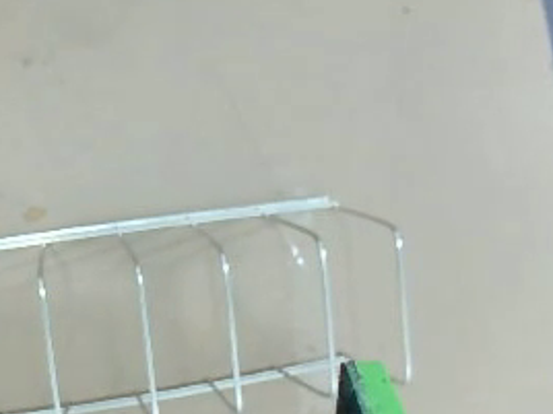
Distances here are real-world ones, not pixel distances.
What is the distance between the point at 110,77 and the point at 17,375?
16.5cm

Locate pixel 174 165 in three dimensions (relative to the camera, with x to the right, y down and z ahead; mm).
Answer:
(-53, -22, 387)

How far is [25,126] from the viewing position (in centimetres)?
37.2

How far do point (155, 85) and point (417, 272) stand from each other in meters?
0.177

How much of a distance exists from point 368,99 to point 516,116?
96 mm

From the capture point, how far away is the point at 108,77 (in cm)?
38.1

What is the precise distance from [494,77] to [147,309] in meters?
0.242

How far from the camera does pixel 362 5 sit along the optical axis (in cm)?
41.2

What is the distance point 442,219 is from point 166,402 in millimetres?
184

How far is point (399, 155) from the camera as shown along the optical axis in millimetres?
415

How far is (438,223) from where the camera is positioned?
41.9cm

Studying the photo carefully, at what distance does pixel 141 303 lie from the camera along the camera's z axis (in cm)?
38.1

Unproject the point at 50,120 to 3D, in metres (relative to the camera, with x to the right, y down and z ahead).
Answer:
(-0.116, -0.046, 0.374)

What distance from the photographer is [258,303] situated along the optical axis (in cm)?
39.5

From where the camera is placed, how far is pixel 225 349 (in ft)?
1.284

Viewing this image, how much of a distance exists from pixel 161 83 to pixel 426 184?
0.157m

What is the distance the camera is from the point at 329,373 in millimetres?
403

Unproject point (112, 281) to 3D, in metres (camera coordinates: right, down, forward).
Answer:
(-0.084, 0.038, 0.379)

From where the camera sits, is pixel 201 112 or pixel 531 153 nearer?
pixel 201 112
